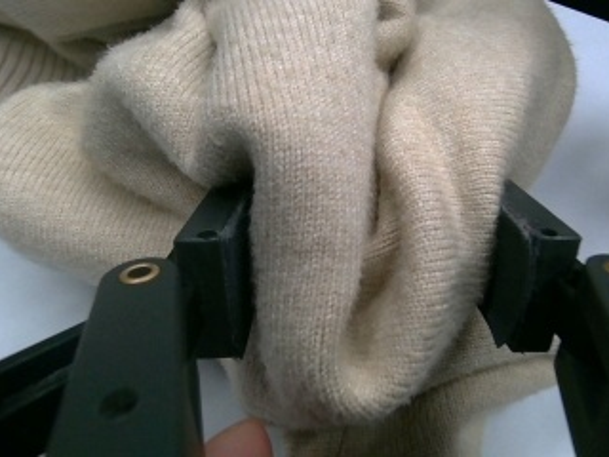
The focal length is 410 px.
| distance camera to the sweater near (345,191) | 4 inches |
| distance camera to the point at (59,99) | 5 inches |
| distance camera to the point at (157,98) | 4 inches |
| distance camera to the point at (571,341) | 3 inches |
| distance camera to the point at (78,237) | 5 inches |
